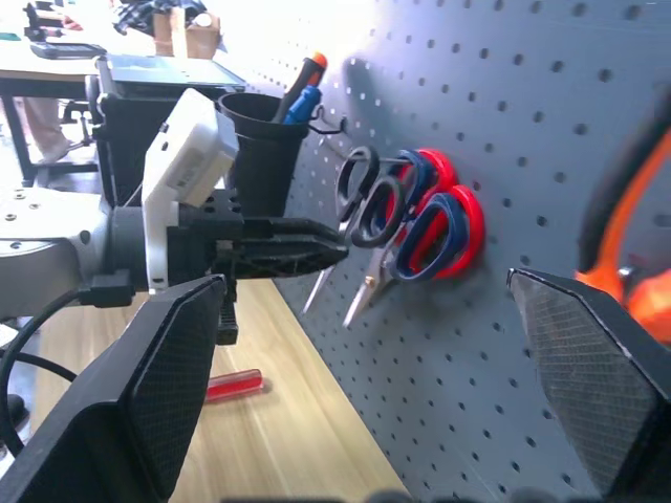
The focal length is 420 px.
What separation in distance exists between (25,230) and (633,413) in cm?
24.7

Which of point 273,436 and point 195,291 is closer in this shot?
point 195,291

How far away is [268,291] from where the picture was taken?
60.2 centimetres

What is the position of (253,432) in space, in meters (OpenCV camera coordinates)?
(-0.074, 0.176, 0.397)

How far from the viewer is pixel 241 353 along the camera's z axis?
0.49 meters

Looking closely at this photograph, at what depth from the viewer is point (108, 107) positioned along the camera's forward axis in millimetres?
657

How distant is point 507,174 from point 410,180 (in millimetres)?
60

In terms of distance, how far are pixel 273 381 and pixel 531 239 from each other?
1.070 feet

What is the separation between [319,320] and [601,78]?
1.212ft

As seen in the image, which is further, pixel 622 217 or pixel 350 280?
pixel 350 280

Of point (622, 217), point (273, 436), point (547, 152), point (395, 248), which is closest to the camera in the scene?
point (622, 217)

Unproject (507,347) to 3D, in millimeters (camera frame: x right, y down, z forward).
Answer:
(106, 58, 245)

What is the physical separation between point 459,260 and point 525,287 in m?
0.16

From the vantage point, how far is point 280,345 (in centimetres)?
50.7

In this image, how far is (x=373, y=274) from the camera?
0.33 meters

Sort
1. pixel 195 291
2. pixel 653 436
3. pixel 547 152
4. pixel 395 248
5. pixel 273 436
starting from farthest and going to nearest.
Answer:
pixel 273 436, pixel 395 248, pixel 547 152, pixel 195 291, pixel 653 436

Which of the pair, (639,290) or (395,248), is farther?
(395,248)

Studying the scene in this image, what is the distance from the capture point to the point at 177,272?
0.750 feet

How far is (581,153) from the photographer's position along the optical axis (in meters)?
0.19

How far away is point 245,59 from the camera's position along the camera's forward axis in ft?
2.12

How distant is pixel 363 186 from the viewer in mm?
290

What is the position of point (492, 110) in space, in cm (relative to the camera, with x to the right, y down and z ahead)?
(9.3, -8.0, 23.4)

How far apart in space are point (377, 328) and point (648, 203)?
23.6cm
